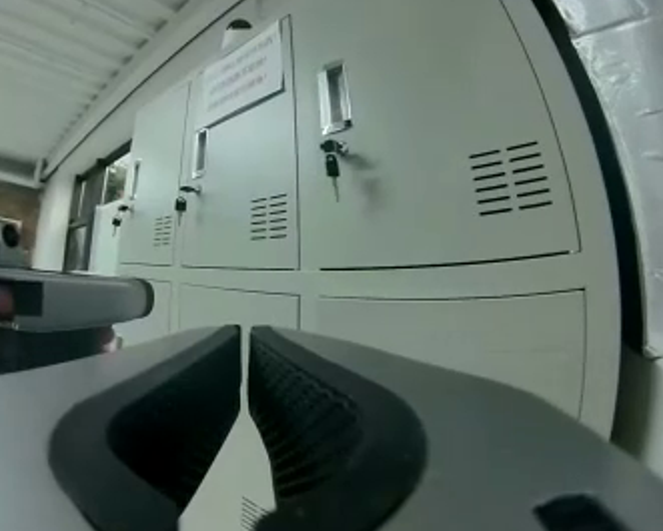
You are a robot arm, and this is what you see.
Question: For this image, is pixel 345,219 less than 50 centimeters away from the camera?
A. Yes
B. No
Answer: A.

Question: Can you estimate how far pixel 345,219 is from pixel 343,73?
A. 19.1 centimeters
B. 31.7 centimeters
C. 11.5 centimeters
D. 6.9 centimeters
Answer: A.

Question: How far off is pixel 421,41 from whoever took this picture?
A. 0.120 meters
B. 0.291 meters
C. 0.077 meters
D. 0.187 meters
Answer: B.

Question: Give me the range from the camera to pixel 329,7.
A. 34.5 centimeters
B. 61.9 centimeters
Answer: A.

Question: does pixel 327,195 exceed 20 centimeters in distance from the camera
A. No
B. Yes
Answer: B.

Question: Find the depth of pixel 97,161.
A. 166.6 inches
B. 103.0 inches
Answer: B.

